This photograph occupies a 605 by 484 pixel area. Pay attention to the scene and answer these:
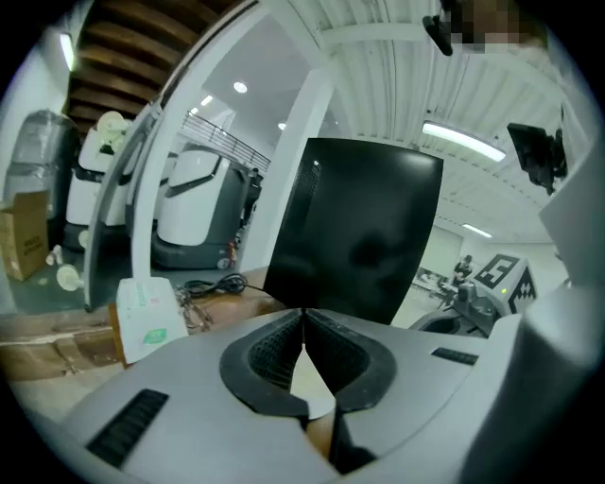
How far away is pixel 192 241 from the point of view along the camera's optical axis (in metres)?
1.279

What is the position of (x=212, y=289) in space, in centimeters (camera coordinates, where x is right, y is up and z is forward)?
(-32.4, -17.5, 44.2)

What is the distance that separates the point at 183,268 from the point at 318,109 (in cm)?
244.4

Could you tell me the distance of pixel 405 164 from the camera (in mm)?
320

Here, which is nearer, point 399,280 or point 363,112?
point 399,280

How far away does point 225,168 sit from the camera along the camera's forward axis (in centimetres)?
129.9

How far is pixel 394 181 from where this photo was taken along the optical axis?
33.8 cm

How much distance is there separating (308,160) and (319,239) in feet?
0.878

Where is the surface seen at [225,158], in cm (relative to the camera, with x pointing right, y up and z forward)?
(-81.0, 85.8, 125.5)

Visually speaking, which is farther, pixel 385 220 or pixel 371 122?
pixel 371 122

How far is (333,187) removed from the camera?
40.8 centimetres

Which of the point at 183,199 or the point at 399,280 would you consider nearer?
the point at 399,280

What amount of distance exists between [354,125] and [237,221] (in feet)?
10.588

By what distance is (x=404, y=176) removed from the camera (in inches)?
12.80

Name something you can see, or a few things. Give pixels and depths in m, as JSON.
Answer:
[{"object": "fridge", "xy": [365, 237], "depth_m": 0.377}]

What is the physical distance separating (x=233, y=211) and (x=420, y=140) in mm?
4064

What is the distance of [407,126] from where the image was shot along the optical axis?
210.6 cm

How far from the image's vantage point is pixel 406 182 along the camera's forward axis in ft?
1.064
